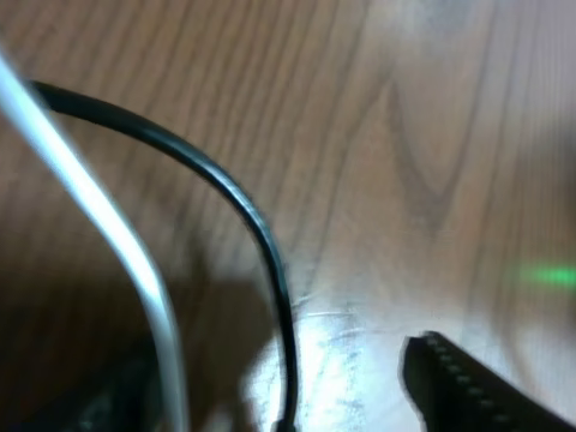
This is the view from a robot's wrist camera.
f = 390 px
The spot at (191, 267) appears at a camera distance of 10.7 cm.
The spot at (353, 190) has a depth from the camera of 13.8 cm.
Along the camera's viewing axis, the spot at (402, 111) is 15.4 cm out.
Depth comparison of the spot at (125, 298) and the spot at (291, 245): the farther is the spot at (291, 245).
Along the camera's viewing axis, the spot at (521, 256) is 18.5 cm out.
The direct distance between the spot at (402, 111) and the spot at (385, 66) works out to 1.8 cm.
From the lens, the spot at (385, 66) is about 15.2 cm away.
